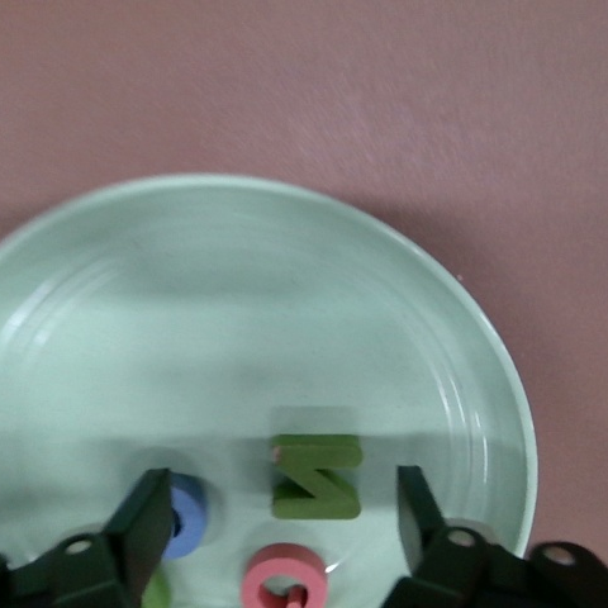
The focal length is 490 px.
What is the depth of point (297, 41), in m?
0.147
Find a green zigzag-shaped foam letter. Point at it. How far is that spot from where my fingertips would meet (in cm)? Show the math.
Where the fingertips would meet: pixel (283, 484), depth ≈ 16.4 cm
Green zigzag-shaped foam letter: pixel (316, 476), depth ≈ 16.8 cm
Ahead = object depth − fingertip depth = 16.8 − 16.4 = 0.4 cm
Right of the fingertips ≈ 1.1 cm
Down from the fingertips ≈ -0.1 cm
Distance = √(ahead² + right² + down²) = √(0.4² + 1.1² + (-0.1)²) = 1.2 cm
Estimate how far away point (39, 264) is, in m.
0.149
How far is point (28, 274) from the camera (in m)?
0.150
